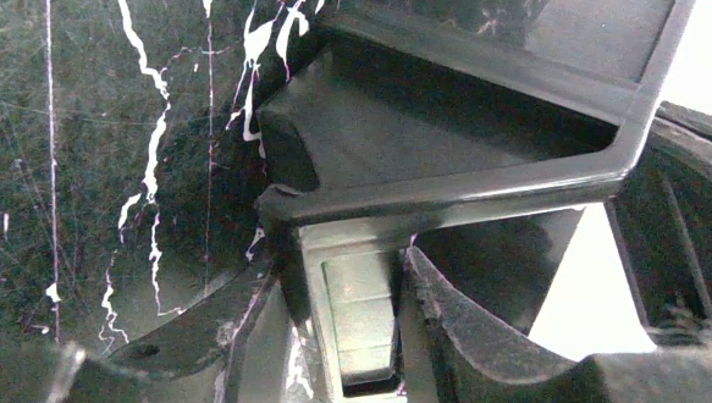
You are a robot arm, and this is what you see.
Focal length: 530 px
<question>farther from camera: the surface at 494,197 or the surface at 661,307?</question>
<answer>The surface at 661,307</answer>
<question>Who's closer to the camera, the surface at 0,221 or the surface at 705,226?</question>
<answer>The surface at 0,221</answer>
<question>Tell me the distance from the camera to the surface at 364,73.</question>
<answer>Approximately 0.128 m</answer>
<question>What's the depth of the surface at 440,363 in this frame?</question>
<answer>Approximately 0.081 m</answer>
<question>So how far away from us is the surface at 566,84 in this picture?</question>
<answer>Approximately 0.111 m</answer>
<question>distance between the surface at 494,197 and the surface at 0,221?</question>
<answer>Approximately 0.083 m</answer>
